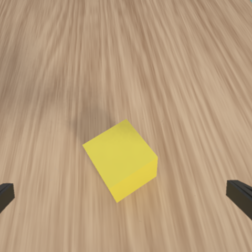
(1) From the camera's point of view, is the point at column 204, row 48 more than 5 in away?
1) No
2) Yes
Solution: 2)
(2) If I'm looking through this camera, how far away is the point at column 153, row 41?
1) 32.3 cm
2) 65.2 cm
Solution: 1)
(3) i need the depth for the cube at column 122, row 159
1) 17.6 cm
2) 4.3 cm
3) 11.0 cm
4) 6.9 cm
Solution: 1)
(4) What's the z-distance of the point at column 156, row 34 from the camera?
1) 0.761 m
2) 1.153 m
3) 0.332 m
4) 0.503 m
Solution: 3)
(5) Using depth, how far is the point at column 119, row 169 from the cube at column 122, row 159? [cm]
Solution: 0.9 cm
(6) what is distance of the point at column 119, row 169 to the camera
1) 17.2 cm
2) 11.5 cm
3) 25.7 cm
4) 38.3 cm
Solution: 1)
